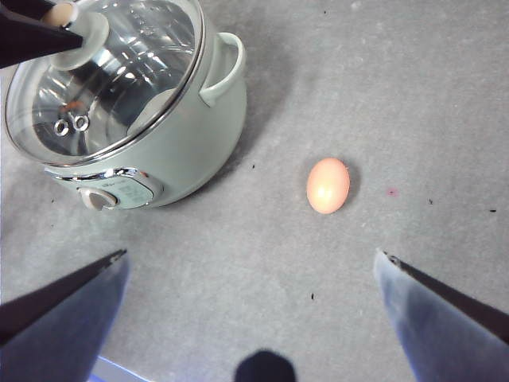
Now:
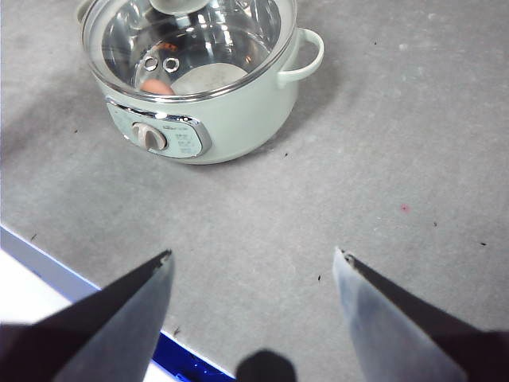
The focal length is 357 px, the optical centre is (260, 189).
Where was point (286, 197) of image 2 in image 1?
[262, 214]
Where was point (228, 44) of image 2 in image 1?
[163, 68]
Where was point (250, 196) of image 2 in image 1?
[225, 223]
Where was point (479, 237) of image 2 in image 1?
[486, 204]
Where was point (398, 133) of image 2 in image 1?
[368, 107]
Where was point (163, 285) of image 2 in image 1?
on the gripper
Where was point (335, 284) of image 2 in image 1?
[330, 300]
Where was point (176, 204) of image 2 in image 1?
[154, 251]
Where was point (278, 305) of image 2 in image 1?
[275, 337]
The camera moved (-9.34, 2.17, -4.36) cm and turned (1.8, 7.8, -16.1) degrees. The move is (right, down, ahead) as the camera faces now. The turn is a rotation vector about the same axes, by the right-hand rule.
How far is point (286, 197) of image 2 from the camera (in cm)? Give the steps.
Match in image 1: (262, 214)
Lens distortion: small
With the camera's turn undone = (262, 214) rotated by (-1.8, -7.8, 16.1) degrees = (205, 218)
Disparity in x = 205 - 286 = -81 px
Pixels from centre = 205 - 260 = -55 px
Depth = (focal length × move right - pixels from centre × move ahead) / disparity = (357 × (-9.34) - (-55) × (-4.36)) / (-81) = (-3334.38 - 239.8) / (-81) = -3574.18 / (-81) = 44.1 cm
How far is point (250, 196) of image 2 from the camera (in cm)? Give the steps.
Match in image 1: (225, 223)
Lens distortion: small
With the camera's turn undone = (225, 223) rotated by (-1.8, -7.8, 16.1) degrees = (165, 217)
Disparity in x = 165 - 250 = -85 px
Pixels from centre = 165 - 260 = -95 px
Depth = (focal length × move right - pixels from centre × move ahead) / disparity = (357 × (-9.34) - (-95) × (-4.36)) / (-85) = (-3334.38 - 414.2) / (-85) = -3748.58 / (-85) = 44.1 cm
